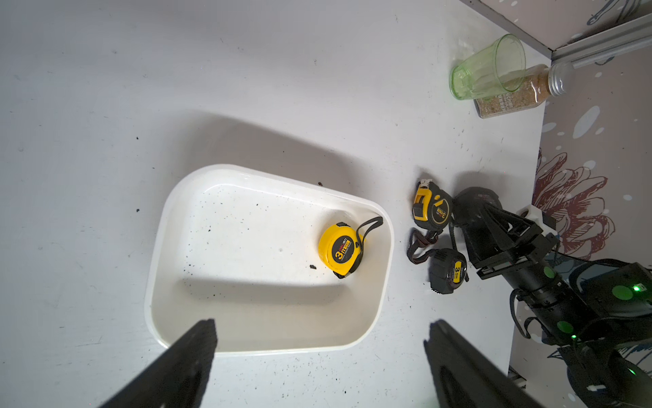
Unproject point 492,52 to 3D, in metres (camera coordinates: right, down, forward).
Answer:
(0.236, -0.191, 0.317)

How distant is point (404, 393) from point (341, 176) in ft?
1.239

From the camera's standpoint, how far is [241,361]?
28.6cm

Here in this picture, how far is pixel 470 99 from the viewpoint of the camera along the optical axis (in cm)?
41.6

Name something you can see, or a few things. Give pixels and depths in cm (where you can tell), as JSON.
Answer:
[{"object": "yellow tape measure", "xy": [340, 249], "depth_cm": 29.7}, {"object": "white storage box", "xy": [159, 247], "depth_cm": 18.6}, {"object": "black tape measure", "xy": [476, 203]}]

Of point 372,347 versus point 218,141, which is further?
point 372,347

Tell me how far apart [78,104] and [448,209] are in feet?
1.520

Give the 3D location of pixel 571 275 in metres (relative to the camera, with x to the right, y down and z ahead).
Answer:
(0.555, 0.158, 0.508)

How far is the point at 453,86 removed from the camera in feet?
1.270

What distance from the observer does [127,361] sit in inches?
9.42

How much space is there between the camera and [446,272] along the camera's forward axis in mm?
371

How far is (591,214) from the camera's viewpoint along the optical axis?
0.490 m

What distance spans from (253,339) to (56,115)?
0.269 metres

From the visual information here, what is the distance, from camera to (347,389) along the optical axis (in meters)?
0.354

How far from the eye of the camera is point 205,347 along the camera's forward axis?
0.087 metres

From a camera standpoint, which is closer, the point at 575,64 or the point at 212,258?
the point at 212,258

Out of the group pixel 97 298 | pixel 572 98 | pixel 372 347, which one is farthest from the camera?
pixel 572 98

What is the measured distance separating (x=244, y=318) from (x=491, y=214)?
371 millimetres
